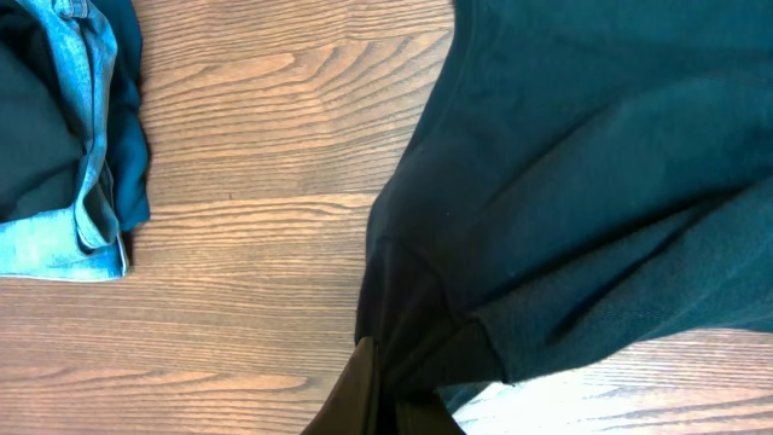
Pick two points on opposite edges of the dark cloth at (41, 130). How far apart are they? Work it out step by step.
Real size ≈ 13.2 cm
Endpoints: (41, 28), (41, 210)
Size in pixels = 210 - 28 = 182 px
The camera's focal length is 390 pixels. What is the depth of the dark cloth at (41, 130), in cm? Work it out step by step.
Depth = focal length * real size / size in pixels = 390 * 13.2 / 182 = 28.3 cm
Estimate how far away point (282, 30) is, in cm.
33.3
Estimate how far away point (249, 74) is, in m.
0.341
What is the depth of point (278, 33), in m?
0.334
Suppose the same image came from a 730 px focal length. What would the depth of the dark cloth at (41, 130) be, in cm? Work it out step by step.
Depth = focal length * real size / size in pixels = 730 * 13.2 / 182 = 52.9 cm
